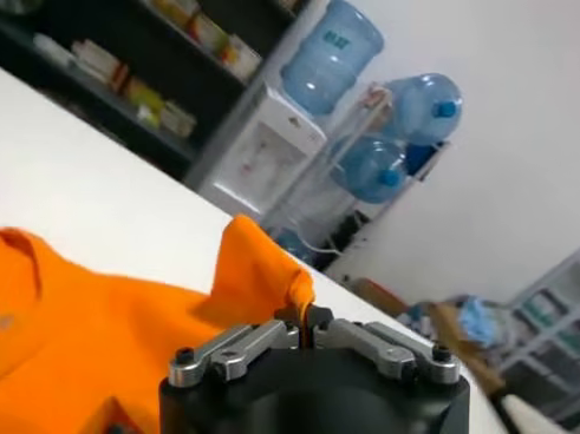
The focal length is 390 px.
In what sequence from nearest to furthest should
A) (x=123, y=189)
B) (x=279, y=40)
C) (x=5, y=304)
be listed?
(x=5, y=304) → (x=123, y=189) → (x=279, y=40)

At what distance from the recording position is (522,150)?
201.4cm

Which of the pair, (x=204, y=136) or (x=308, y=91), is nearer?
(x=308, y=91)

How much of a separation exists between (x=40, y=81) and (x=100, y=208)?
5.181ft

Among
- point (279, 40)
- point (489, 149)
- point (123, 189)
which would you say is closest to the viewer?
point (123, 189)

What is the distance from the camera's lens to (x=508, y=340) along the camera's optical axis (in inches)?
90.29

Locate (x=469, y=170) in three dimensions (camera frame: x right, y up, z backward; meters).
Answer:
(0.941, 0.245, -2.050)

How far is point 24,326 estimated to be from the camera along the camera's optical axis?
10.07 inches

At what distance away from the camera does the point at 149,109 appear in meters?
1.615

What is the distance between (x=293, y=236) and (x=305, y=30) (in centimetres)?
93.4

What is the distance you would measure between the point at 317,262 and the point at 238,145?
0.806 meters

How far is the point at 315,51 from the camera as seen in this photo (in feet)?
4.827

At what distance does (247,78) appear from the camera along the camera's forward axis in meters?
1.508

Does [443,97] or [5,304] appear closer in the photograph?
[5,304]

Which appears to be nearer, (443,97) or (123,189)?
(123,189)

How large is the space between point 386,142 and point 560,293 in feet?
5.342

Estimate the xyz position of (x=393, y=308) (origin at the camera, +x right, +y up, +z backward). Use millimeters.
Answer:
(628, -555, -2359)

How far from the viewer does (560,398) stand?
2.437 m

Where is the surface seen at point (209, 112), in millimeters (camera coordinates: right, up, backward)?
(-371, 480, -1779)

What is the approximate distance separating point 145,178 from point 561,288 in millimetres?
2660

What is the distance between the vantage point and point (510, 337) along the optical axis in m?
2.300

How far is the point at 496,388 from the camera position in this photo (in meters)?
2.216

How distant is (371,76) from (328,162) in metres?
0.450
